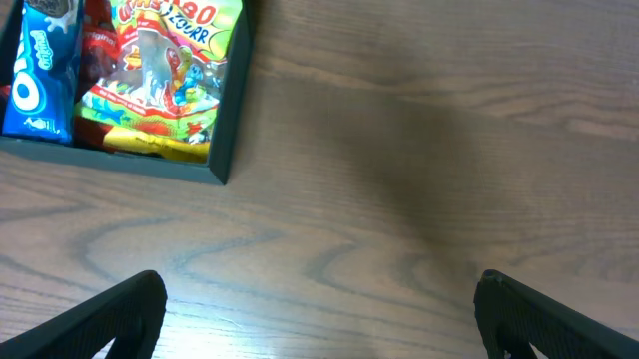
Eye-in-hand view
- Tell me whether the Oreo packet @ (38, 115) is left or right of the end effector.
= left
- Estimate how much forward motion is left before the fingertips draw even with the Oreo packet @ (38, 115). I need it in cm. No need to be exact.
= 19
